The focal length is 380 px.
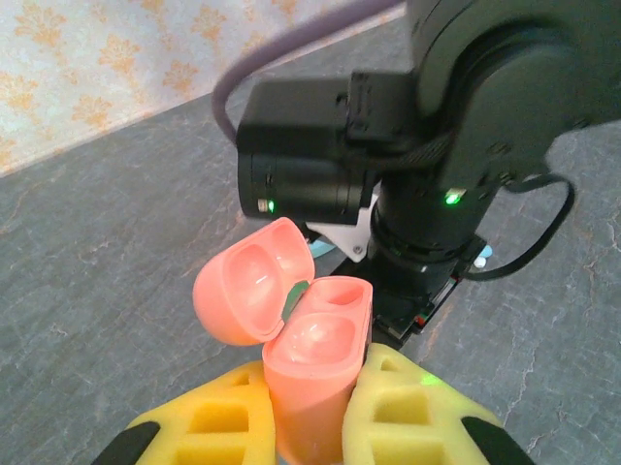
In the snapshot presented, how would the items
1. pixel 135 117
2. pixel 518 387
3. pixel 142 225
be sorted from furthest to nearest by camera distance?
pixel 135 117 → pixel 142 225 → pixel 518 387

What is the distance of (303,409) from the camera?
0.243 feet

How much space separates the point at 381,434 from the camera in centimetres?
5.8

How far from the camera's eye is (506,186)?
148mm

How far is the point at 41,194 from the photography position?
20.46 inches

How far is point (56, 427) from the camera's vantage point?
13.22 inches

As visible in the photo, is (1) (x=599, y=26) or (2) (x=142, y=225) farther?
(2) (x=142, y=225)

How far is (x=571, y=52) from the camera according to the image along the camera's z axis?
0.336ft

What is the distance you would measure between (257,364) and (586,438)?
13.75 inches

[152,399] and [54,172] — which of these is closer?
[152,399]

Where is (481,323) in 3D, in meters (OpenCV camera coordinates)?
(0.170, 0.087, 0.368)

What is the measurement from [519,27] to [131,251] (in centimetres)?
44.2

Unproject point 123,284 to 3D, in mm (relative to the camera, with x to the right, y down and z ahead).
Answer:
(-202, 57, 422)

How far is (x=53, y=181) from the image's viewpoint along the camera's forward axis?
535 mm

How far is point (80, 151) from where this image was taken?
571mm

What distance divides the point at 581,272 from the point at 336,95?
0.367 m

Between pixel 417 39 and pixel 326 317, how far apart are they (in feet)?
0.338

